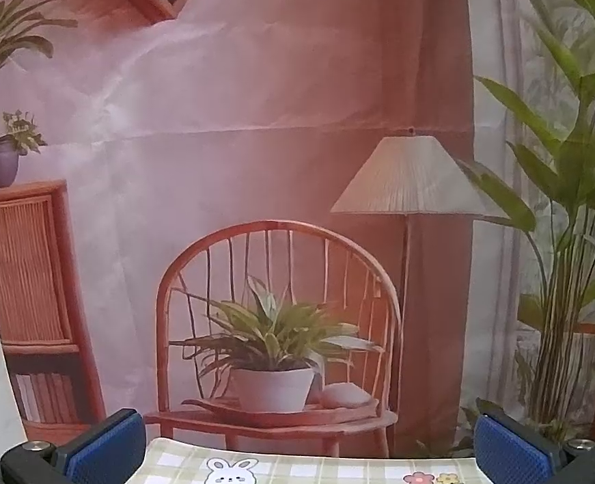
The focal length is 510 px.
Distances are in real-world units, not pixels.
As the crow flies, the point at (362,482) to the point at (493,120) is 21.5 inches.
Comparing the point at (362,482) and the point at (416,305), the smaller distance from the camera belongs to the point at (362,482).
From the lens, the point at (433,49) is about 27.3 inches away.
